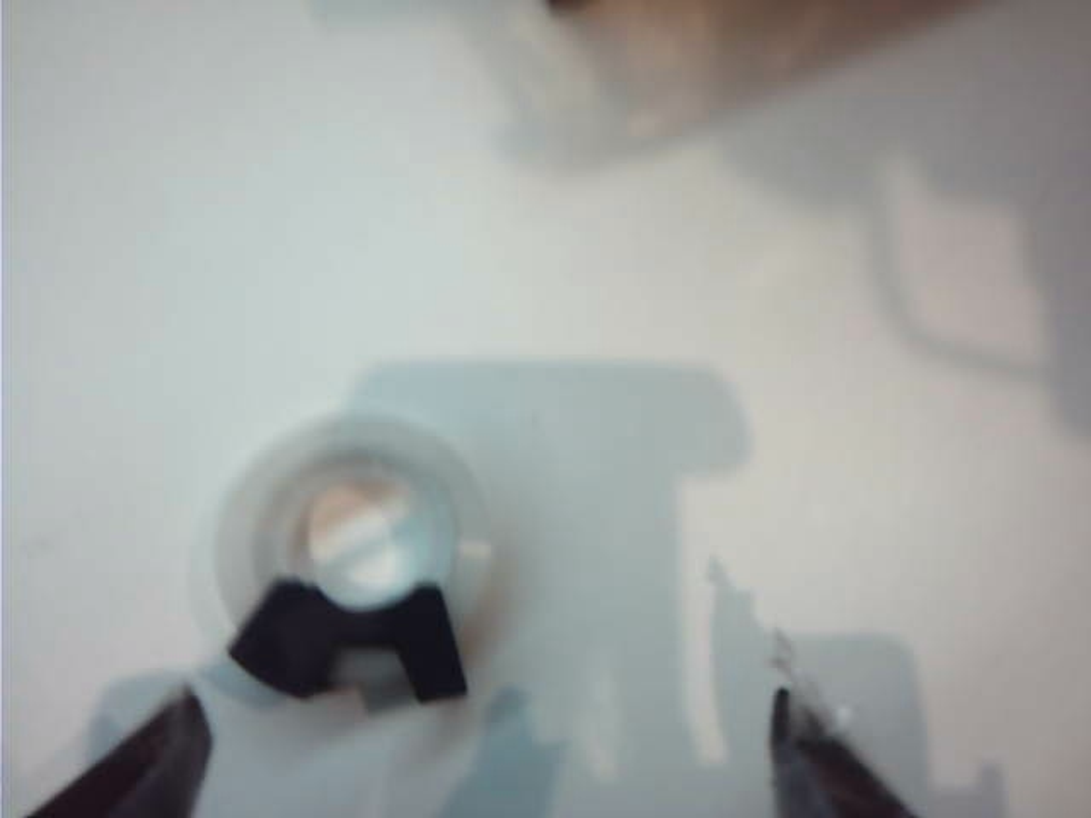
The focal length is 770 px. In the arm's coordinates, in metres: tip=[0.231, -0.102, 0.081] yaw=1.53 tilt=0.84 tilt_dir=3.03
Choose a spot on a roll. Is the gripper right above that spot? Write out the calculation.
Roll: at (353, 537)
Going straight down, the gripper lands at: (483, 705)
Offset right in the image ≈ -0.027 m
Offset up in the image ≈ 0.030 m
Image right, in the arm's axes = (cos(yaw), sin(yaw)) = (cos(1.53), sin(1.53)) = (0.041, 0.999)
Image up, in the arm's axes = (-sin(yaw), cos(yaw)) = (-0.999, 0.041)
Move = offset right × image right + offset up × image up = -0.027 × (0.041, 0.999) + 0.030 × (-0.999, 0.041) = (-0.031, -0.026) m
New position = tip + move = (0.231, -0.102) + (-0.031, -0.026) = (0.200, -0.128) m
Length of the move = √((-0.031)² + (-0.026)²) = 0.040 m
Lined up (within 0.02 m)? 0.040 ≥ 0.02, so no
